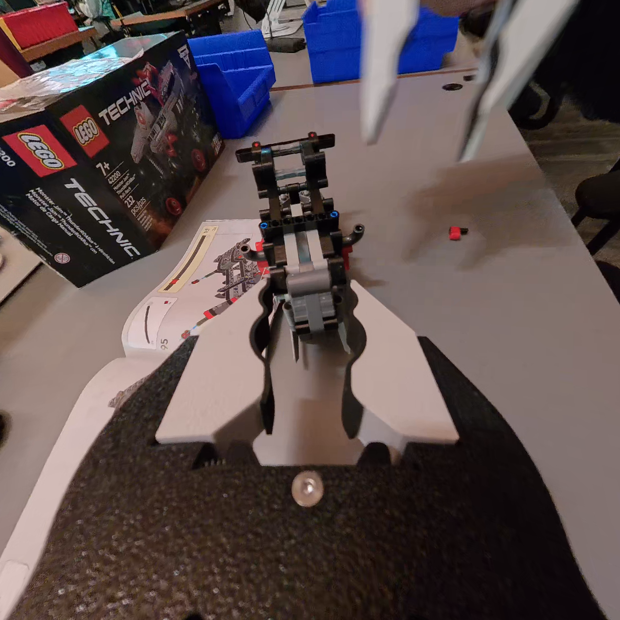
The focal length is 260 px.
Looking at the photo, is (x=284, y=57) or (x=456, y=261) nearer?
(x=456, y=261)

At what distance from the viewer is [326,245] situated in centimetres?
17.5

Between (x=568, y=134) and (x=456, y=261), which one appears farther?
(x=568, y=134)

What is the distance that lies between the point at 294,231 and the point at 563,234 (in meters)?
0.257

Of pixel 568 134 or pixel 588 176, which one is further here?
pixel 568 134

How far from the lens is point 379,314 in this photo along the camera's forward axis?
106 mm

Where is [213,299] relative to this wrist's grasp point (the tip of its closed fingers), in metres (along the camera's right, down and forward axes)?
(-0.088, 0.005, 0.084)

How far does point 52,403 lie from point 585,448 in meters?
0.371

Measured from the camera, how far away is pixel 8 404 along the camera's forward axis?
0.698 feet

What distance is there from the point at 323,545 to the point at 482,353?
0.630 ft

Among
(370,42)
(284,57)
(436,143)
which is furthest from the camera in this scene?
(284,57)

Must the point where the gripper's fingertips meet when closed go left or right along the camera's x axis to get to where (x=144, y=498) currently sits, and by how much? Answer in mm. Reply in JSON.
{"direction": "left", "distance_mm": 33}

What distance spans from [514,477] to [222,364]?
79 millimetres

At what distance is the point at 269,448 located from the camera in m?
0.171

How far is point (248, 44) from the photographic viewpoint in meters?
0.503

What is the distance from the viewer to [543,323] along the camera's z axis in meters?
0.197

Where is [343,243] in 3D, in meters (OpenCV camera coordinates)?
(0.024, -0.048, 0.188)

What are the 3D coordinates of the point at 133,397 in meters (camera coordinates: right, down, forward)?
(-0.049, 0.024, 0.072)

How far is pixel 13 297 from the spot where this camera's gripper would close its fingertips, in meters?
0.356

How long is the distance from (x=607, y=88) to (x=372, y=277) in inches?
8.96

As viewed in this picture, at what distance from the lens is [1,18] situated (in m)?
1.187

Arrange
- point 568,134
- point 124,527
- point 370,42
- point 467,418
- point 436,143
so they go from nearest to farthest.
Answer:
point 124,527 < point 467,418 < point 370,42 < point 436,143 < point 568,134

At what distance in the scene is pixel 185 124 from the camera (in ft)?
1.125

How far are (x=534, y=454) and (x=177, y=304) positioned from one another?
0.278 meters

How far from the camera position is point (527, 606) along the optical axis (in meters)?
0.038

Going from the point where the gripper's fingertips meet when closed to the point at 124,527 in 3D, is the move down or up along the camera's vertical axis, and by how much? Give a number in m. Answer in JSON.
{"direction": "down", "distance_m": 0.052}

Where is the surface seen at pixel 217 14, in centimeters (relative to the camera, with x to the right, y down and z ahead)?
(-95.7, -306.6, 270.0)
